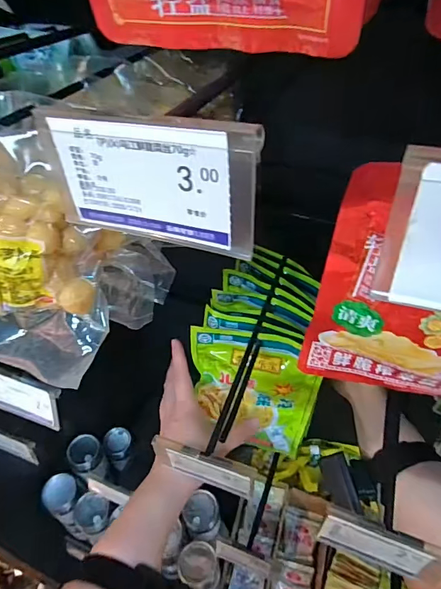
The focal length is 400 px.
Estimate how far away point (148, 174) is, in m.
0.134
